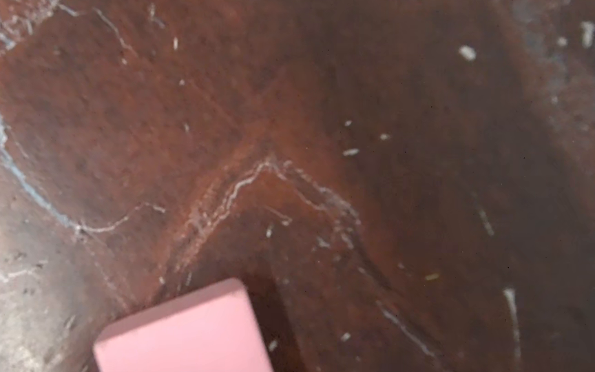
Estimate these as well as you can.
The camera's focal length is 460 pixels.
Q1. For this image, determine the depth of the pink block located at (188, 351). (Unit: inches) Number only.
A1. 3.2

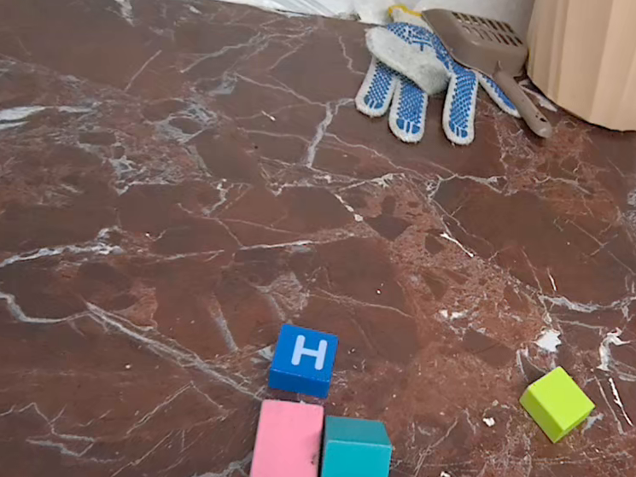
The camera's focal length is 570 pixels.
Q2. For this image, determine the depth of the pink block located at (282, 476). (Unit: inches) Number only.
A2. 10.0

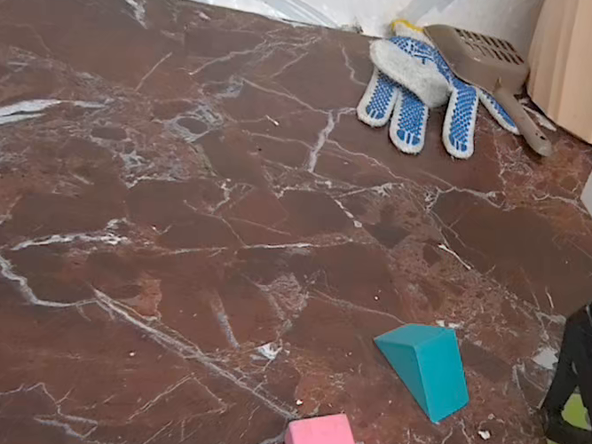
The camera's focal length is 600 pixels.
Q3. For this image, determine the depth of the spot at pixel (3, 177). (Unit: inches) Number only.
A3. 14.9

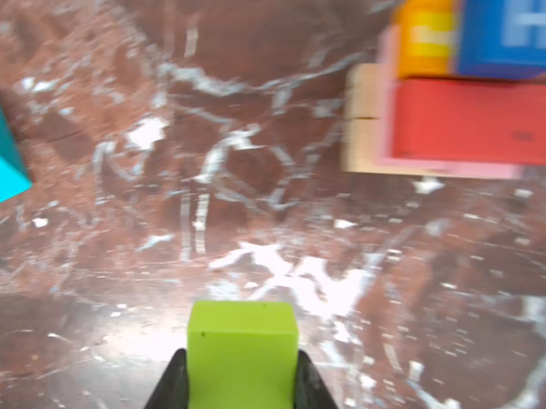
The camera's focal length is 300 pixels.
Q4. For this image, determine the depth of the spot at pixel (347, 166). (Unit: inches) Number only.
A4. 6.7

